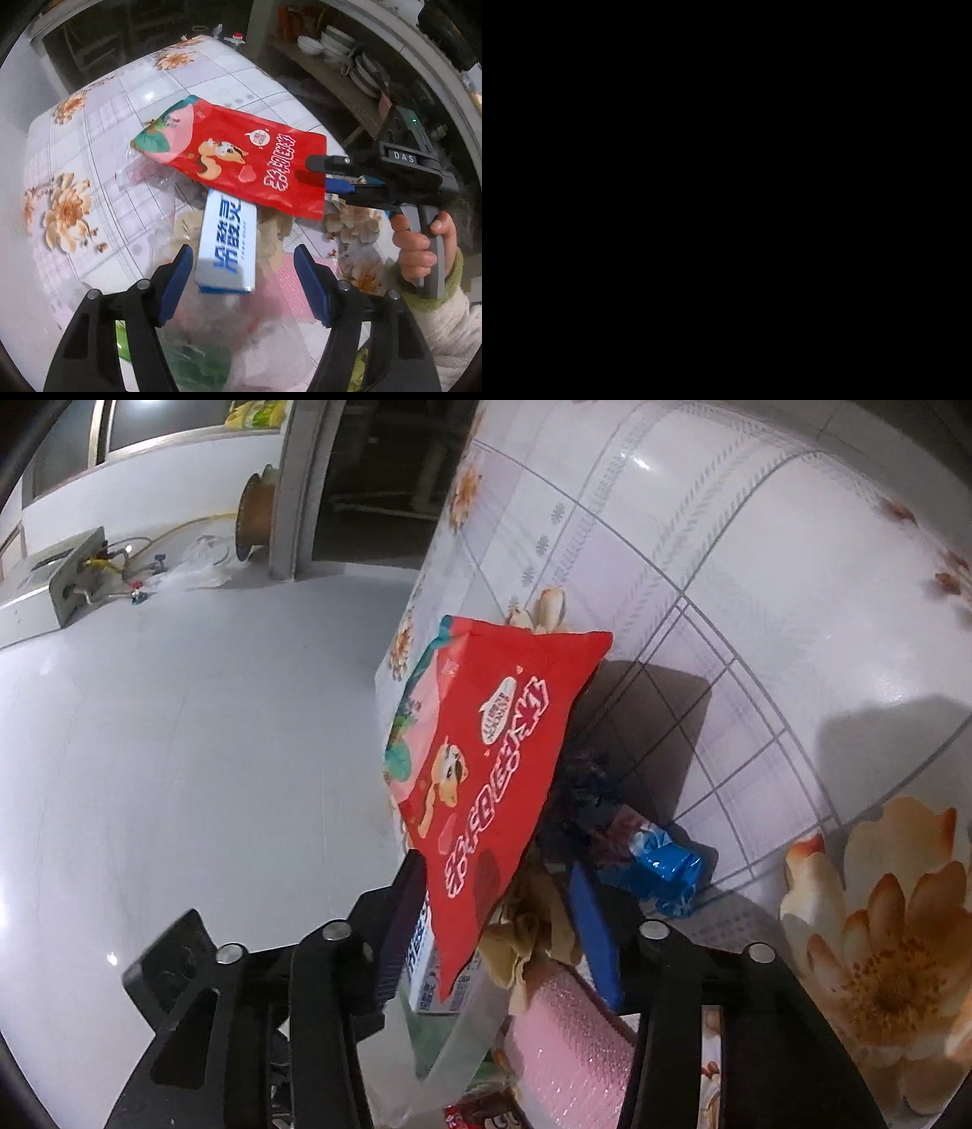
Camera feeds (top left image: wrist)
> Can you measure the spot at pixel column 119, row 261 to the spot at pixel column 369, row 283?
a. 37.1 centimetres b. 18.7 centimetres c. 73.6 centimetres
a.
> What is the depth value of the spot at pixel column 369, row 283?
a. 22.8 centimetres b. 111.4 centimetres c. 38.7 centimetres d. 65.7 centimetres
a.
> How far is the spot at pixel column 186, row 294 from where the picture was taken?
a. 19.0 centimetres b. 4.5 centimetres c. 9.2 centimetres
a.
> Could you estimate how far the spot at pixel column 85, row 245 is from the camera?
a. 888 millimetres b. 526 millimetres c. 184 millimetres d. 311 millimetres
c.
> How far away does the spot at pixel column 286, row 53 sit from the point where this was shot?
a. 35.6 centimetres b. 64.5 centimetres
b.
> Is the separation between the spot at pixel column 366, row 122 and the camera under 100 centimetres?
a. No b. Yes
b.
